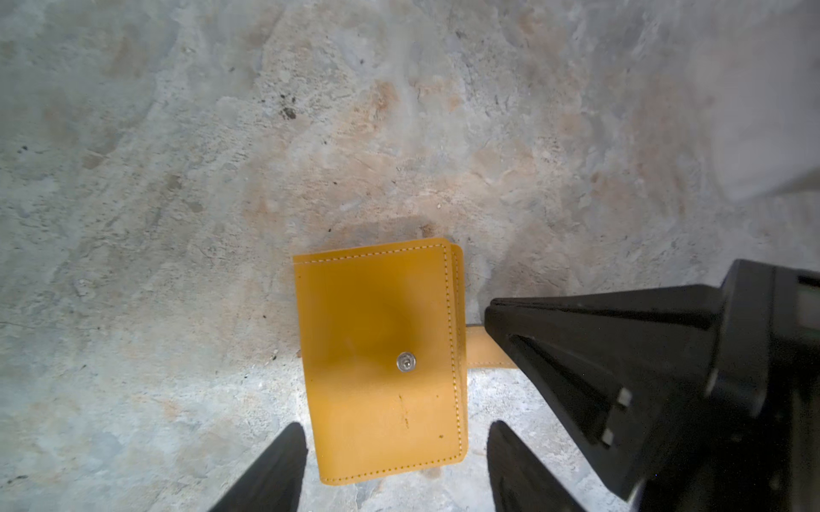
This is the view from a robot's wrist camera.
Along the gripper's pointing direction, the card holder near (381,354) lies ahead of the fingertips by 1.4in.
